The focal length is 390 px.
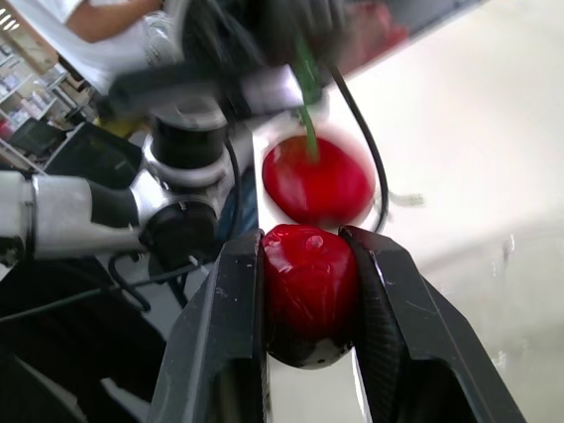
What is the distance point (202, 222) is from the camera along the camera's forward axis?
32.8 centimetres

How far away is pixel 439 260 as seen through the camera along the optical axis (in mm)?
316

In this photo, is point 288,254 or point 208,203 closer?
point 288,254

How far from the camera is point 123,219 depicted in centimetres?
31.8

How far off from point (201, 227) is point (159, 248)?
1.59 inches

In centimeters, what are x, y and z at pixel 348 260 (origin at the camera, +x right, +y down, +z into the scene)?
(1.3, 1.0, 8.0)

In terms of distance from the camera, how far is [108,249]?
1.040ft

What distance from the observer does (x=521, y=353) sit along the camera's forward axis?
0.244 metres

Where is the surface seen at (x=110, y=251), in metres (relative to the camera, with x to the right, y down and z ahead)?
(-0.144, 0.033, 0.321)

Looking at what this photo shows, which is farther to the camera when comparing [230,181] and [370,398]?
[230,181]

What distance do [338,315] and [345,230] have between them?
0.076ft

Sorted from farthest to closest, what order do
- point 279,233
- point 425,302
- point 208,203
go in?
1. point 208,203
2. point 279,233
3. point 425,302

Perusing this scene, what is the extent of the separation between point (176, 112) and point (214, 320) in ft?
0.776

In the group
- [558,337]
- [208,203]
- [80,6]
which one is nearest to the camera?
[558,337]

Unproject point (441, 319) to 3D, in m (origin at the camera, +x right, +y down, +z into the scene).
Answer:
(0.026, 0.017, 0.063)

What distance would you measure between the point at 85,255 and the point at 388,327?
1.013 feet

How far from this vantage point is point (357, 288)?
7.8cm

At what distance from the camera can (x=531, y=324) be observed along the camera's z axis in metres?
0.250

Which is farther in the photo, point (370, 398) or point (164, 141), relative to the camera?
point (164, 141)

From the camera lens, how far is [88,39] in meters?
0.986

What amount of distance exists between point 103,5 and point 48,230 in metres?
0.932

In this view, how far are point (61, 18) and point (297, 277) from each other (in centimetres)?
115.4

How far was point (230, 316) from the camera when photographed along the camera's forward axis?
0.061 m
